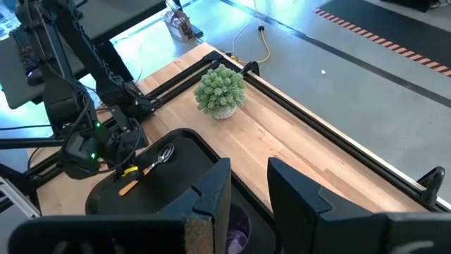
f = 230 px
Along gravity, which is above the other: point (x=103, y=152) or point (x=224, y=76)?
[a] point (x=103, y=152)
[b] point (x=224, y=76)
[a]
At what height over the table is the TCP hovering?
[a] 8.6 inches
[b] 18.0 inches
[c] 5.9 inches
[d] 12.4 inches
[b]
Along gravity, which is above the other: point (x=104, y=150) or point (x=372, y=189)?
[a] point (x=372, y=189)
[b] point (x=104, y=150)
[b]
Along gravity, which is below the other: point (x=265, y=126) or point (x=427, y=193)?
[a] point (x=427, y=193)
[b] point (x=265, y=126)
[b]
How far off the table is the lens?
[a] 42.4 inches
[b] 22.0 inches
[b]
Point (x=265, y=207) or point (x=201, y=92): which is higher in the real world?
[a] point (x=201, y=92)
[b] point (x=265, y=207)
[a]
